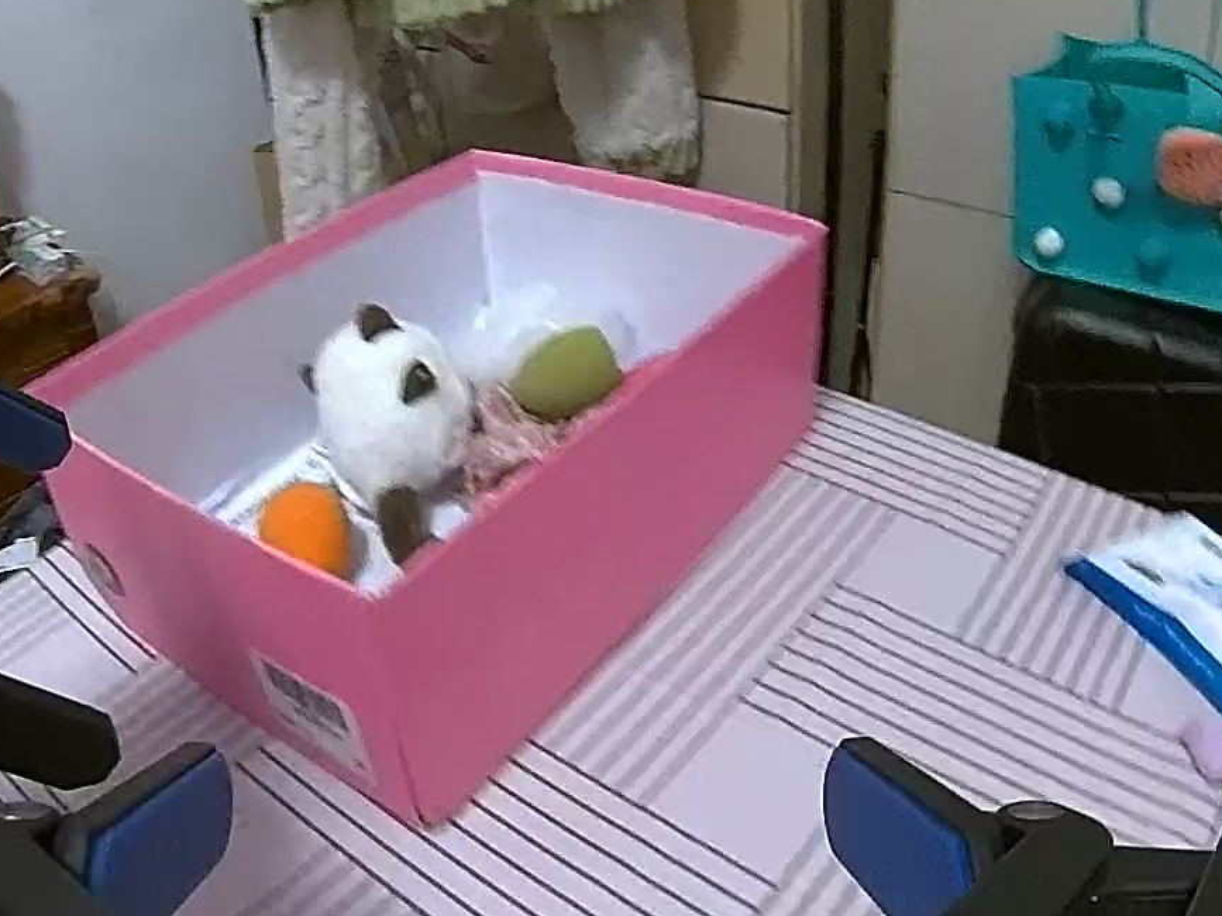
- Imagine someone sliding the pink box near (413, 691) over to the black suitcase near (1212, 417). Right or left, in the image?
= right
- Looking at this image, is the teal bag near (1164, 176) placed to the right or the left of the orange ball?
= right
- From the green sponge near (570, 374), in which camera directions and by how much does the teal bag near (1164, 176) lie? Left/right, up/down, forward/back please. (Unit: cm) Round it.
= right: 52 / up: 23 / forward: 28
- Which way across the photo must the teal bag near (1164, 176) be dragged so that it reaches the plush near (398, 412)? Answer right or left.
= left
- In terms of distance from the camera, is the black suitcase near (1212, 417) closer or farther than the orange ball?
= farther
